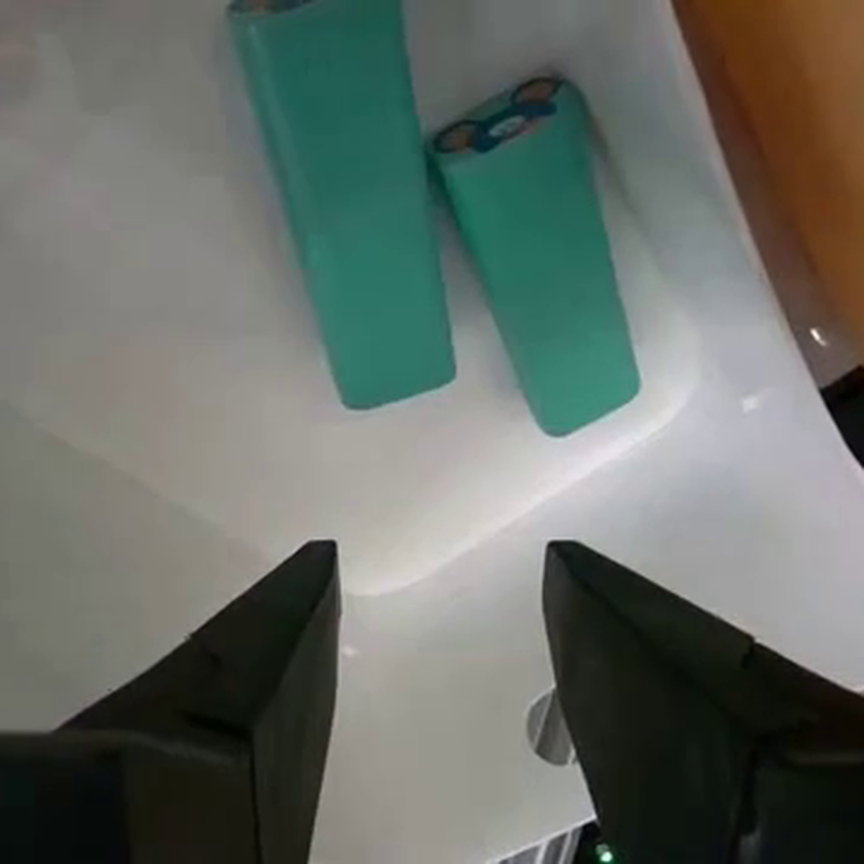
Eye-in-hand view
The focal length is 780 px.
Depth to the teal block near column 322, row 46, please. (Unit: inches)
about 4.7 in
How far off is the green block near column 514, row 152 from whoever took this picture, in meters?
about 0.136 m
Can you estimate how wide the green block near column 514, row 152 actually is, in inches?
about 1.0 in
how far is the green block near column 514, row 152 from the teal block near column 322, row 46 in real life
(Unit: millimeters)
about 38 mm
